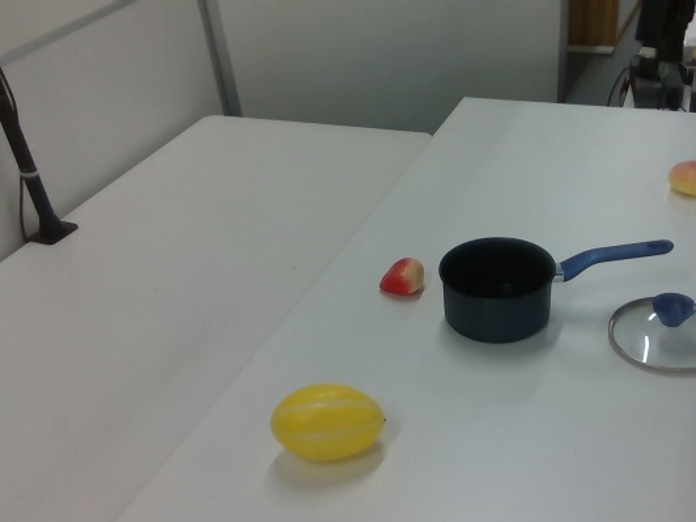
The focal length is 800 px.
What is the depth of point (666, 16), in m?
0.911
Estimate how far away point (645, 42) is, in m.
0.893
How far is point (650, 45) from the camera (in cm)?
89.6
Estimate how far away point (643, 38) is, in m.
0.890
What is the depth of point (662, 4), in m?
0.867
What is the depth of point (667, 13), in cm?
90.7
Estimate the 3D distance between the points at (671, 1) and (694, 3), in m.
0.097
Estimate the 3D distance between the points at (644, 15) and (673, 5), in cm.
4.7
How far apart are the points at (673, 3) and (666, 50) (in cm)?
10.2
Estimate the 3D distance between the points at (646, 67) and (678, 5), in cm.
7.2
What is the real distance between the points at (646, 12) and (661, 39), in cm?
3.8
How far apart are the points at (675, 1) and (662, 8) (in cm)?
4.8
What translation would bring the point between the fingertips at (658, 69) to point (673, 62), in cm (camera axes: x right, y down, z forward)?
2.7, -1.9, 2.9
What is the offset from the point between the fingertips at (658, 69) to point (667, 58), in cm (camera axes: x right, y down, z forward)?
2.1, -2.4, 3.0
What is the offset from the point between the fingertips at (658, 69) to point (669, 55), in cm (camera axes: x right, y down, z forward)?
2.2, -2.7, 2.8
